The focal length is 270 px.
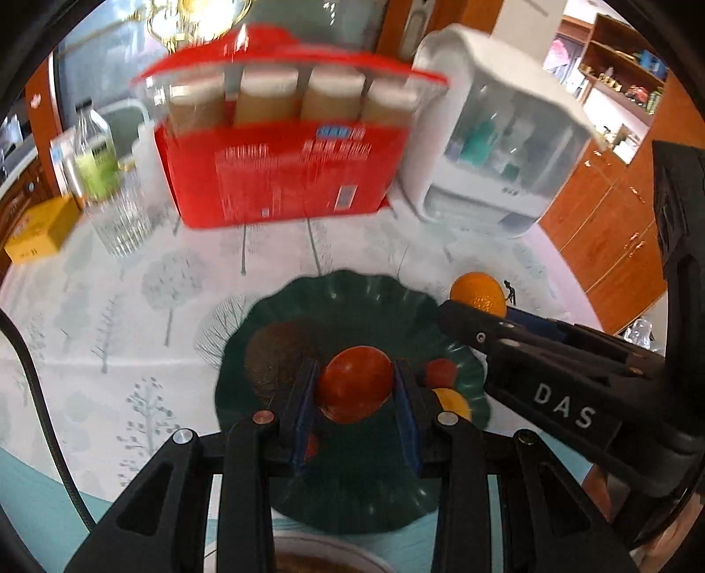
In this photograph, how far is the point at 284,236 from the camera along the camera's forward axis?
1.058 ft

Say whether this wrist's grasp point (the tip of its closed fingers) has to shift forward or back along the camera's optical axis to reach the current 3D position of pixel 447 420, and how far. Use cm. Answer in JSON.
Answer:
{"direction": "back", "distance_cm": 5.7}

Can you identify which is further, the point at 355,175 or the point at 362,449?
the point at 355,175

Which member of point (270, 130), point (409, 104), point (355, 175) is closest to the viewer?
point (270, 130)

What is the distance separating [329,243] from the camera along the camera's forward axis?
0.33 meters

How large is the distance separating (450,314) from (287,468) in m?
0.11

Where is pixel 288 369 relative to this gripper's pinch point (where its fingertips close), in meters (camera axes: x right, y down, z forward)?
(-0.042, 0.013, 0.046)

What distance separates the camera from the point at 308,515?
149 millimetres

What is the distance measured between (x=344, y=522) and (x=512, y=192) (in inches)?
16.89

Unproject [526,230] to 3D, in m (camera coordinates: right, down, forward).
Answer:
(0.322, -0.125, 0.409)

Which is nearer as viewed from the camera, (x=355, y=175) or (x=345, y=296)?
(x=345, y=296)

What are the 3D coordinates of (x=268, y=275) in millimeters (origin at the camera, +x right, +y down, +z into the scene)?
(-90, -25, 285)

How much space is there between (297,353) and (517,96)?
384mm

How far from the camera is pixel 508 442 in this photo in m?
0.07

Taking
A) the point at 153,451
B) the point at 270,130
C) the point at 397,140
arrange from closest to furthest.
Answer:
the point at 153,451, the point at 270,130, the point at 397,140

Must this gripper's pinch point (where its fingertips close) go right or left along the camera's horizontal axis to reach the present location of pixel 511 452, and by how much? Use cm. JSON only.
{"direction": "right", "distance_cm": 4.8}

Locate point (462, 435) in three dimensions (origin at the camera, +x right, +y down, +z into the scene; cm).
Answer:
(3.2, 3.9, 6.6)

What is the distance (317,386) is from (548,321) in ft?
0.43

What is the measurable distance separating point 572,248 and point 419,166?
5.666 feet

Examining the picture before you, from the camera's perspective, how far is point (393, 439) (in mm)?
207

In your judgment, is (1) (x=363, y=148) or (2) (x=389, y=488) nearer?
(2) (x=389, y=488)

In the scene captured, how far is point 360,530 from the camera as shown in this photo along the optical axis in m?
0.15

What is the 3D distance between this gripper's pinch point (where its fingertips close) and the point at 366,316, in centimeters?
13.8

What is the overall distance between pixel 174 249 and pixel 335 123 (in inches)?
9.37

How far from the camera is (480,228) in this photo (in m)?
0.41

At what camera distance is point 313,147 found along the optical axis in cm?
24.5

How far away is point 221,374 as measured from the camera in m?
0.19
